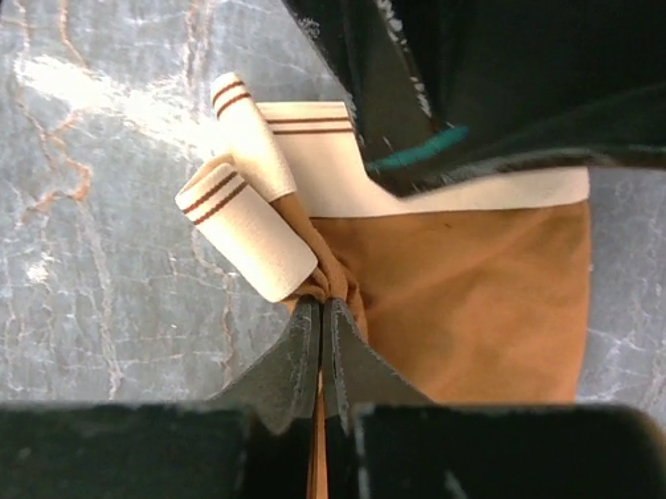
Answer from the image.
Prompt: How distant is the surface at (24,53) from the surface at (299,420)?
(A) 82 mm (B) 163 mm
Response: B

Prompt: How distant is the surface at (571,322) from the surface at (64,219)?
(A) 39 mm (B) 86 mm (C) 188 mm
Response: C

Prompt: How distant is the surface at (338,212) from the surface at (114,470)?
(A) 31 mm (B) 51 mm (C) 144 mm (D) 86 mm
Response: C

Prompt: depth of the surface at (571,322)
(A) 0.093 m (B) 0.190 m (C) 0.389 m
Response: B

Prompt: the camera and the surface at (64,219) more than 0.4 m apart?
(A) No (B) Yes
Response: A

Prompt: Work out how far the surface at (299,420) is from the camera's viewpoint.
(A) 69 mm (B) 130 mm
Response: A

